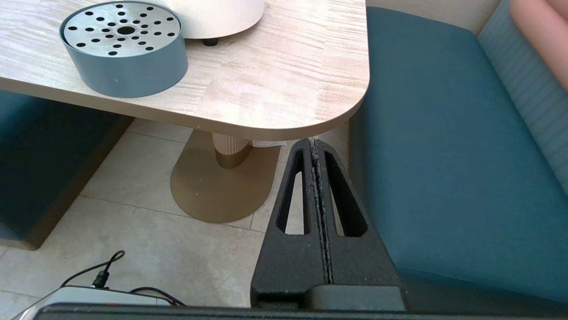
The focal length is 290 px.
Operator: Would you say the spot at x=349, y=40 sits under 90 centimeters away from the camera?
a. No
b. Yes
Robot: b
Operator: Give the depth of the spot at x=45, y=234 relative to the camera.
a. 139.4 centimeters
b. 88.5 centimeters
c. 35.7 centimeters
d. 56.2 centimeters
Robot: b
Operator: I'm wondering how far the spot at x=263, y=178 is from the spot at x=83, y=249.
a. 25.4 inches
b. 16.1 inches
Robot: a
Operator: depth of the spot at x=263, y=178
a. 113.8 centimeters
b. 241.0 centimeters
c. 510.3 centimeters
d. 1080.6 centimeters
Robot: a
